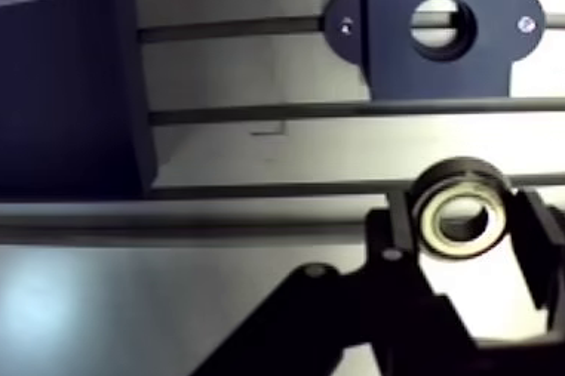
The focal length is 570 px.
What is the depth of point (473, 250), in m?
0.18
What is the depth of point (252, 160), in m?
0.33
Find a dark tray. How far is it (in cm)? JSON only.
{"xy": [46, 65], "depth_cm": 29.7}
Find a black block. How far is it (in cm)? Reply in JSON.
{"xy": [392, 52], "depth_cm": 28.3}
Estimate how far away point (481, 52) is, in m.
0.28
